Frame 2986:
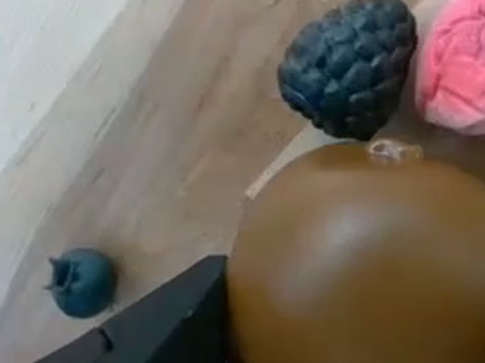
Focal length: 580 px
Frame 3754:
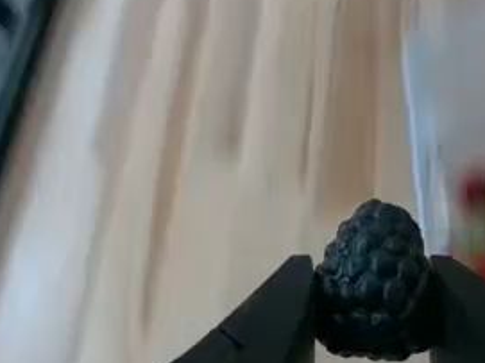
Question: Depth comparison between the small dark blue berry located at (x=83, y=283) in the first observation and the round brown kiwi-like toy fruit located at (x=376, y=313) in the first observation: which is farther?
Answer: The small dark blue berry

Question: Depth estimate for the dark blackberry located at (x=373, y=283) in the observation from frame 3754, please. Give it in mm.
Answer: 93 millimeters

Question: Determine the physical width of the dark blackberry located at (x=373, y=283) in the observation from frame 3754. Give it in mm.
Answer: 21 millimeters

